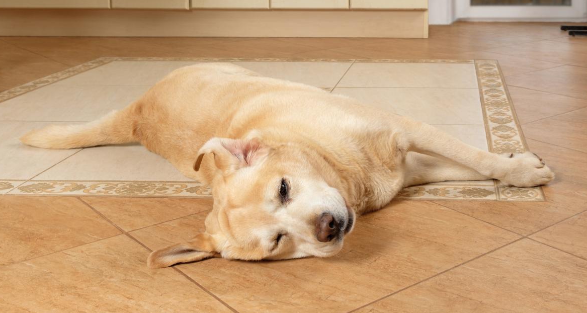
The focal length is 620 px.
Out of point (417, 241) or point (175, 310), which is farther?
point (417, 241)

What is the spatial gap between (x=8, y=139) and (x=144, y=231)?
1.36m

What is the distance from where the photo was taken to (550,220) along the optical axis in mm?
1838

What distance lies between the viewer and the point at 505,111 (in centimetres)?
299

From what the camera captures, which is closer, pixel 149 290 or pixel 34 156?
pixel 149 290

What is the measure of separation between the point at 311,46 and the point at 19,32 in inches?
122

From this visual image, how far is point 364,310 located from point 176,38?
4931 mm

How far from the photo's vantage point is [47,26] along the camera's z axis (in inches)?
246

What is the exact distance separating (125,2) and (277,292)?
4.83 metres

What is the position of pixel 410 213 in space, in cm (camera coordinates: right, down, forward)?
(37, 18, 196)

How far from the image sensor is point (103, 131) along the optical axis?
2.69 meters

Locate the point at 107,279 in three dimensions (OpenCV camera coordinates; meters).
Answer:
(-0.51, 0.33, 1.68)

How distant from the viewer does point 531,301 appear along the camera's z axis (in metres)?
1.43

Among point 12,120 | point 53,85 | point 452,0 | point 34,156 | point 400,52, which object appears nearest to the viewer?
point 34,156

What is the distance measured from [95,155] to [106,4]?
354 centimetres

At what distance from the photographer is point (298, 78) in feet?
13.1

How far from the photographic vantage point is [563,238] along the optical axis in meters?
1.72

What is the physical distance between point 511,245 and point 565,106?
5.24 feet

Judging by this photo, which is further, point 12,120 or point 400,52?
point 400,52

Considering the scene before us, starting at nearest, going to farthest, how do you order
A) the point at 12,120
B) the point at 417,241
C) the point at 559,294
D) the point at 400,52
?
the point at 559,294, the point at 417,241, the point at 12,120, the point at 400,52

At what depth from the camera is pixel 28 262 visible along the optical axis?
70.5 inches

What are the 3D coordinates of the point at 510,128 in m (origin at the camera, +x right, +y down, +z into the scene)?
(0.96, -0.12, 2.72)

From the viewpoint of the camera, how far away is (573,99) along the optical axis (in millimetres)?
3156
